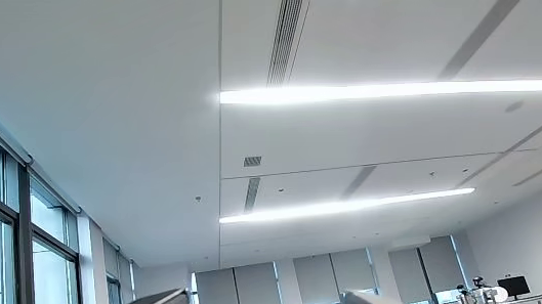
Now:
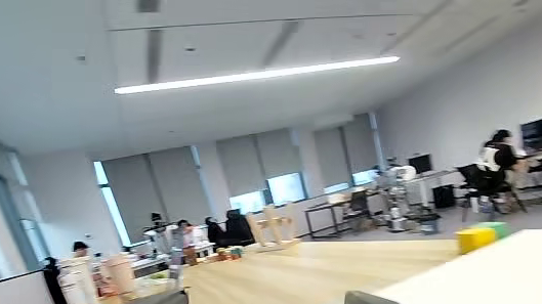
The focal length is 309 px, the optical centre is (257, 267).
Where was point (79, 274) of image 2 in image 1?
out of view
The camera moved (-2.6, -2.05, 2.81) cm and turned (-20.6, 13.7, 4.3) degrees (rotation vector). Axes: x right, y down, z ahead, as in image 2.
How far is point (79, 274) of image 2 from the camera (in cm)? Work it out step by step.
In image 1: out of view, so can't triangulate
Estimated depth ≈ 91.9 cm
